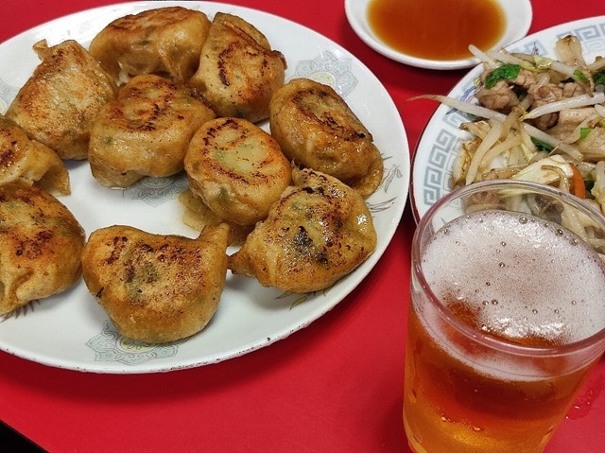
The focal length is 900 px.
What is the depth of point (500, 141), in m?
0.51
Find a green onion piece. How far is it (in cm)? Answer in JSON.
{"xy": [502, 74], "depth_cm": 51.9}
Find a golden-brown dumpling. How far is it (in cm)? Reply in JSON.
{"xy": [156, 280], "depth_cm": 43.3}
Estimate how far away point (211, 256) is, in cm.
43.9
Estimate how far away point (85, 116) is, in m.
0.52
